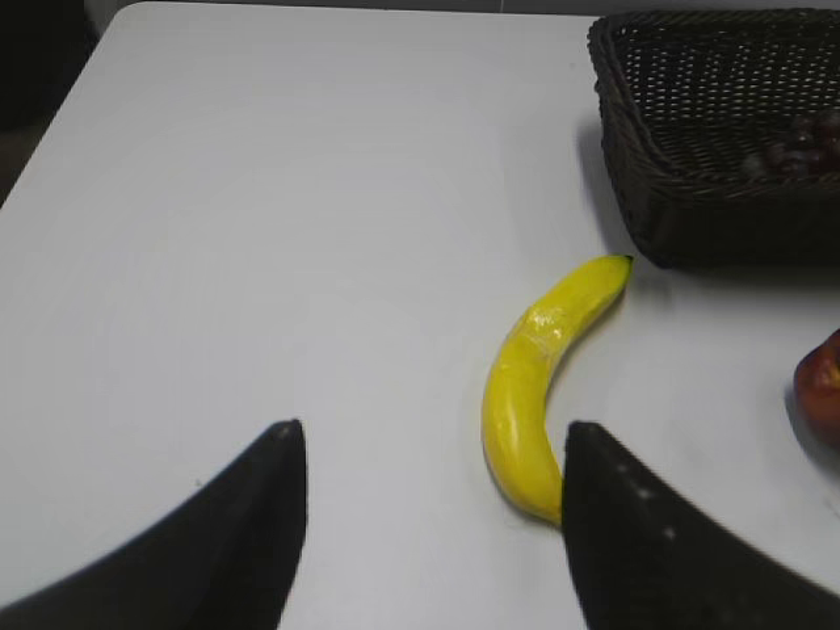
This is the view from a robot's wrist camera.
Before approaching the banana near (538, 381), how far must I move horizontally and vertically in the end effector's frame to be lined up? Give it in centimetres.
Right 6.2 centimetres and down 10.1 centimetres
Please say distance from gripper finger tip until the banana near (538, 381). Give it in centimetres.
About 25.6 centimetres
